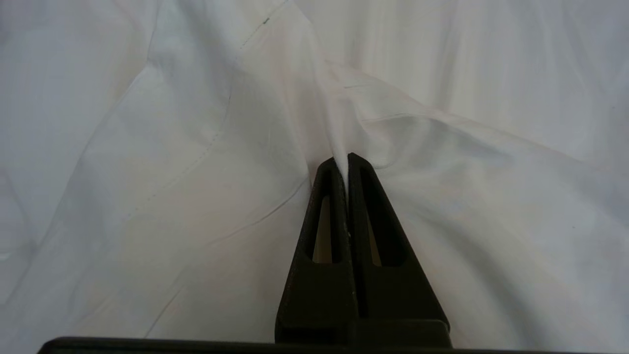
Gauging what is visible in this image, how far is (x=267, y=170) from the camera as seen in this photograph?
171 millimetres

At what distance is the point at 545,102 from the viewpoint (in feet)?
0.657

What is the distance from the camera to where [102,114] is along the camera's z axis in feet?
0.611

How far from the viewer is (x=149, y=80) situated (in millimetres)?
181

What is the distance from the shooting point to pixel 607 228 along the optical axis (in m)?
0.172

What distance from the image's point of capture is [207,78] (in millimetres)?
175

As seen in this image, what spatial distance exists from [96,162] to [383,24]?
19.6 cm

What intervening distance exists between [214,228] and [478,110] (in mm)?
170

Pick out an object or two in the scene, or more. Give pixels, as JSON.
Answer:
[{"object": "duvet", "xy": [338, 127]}]

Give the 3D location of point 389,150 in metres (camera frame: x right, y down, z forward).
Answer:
(0.038, -0.018, 0.171)

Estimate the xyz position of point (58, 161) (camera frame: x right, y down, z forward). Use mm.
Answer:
(-150, -13, 182)

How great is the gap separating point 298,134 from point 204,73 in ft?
0.211

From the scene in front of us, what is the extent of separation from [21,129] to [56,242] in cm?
7.0

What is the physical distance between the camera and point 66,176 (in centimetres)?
18.1

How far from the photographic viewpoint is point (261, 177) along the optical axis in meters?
0.171
